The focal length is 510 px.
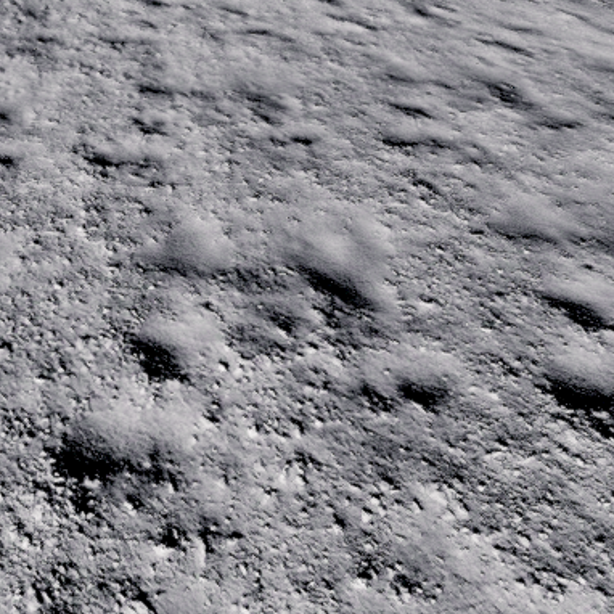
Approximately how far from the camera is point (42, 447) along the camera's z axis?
12.8ft

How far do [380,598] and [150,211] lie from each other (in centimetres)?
436

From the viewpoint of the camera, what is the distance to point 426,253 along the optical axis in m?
5.89

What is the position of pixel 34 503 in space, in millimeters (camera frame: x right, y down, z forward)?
(-1974, 1405, 3655)

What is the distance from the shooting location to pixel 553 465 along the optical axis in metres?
4.43

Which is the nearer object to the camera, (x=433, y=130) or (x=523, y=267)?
(x=523, y=267)

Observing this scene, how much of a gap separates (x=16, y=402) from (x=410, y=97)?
23.9 feet

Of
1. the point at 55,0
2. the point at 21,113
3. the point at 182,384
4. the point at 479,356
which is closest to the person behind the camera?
the point at 182,384

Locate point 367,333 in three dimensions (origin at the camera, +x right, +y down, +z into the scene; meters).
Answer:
(0.53, 0.22, 5.04)

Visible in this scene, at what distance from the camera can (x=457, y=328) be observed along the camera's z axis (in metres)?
5.22

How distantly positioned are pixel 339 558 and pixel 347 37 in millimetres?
9340

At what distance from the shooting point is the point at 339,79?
8610 mm

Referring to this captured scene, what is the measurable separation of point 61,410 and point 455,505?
3.11 meters

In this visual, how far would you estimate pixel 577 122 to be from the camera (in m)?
8.30

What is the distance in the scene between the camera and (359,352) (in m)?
4.88

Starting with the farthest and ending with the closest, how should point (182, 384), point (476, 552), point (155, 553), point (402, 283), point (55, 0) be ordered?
point (55, 0) → point (402, 283) → point (182, 384) → point (476, 552) → point (155, 553)

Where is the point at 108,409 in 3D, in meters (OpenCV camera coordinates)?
(-1.66, 0.83, 4.19)

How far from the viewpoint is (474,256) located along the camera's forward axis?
19.5ft

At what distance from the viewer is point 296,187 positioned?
6.45 m

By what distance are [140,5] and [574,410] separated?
35.5 feet

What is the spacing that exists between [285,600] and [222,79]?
7507 millimetres

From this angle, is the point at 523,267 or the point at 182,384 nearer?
the point at 182,384

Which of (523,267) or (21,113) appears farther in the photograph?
(21,113)
